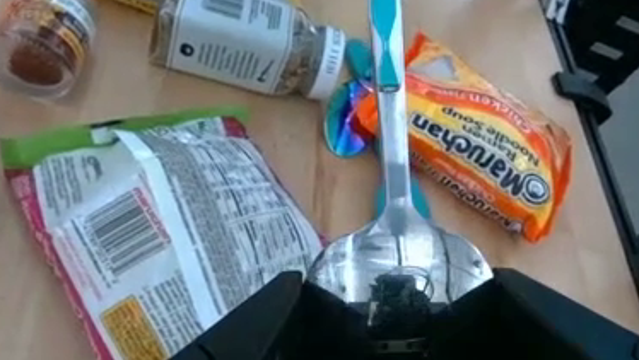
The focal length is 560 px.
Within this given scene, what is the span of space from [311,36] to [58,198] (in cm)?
16.6

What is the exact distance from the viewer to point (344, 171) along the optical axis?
33.0 centimetres

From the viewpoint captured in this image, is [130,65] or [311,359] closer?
[311,359]

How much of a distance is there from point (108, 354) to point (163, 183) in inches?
2.73

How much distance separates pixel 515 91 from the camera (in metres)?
0.447

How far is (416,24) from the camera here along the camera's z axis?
1.484 ft

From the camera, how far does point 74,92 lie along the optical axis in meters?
0.296

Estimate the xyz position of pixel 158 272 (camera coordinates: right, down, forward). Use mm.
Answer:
(-61, 35, 213)

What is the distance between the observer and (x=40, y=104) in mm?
284

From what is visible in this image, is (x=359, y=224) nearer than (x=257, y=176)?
No

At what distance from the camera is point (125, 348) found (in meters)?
0.199

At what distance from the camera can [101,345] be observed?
0.659 feet

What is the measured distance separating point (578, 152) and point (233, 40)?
11.21 inches

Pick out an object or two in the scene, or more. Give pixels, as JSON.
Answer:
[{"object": "spoon", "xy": [386, 135]}]

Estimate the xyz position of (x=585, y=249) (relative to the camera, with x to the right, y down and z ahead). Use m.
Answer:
(0.180, 0.047, 0.366)

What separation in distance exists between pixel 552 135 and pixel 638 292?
120 mm

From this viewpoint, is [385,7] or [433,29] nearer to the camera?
[385,7]

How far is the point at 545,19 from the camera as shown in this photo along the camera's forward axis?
540mm
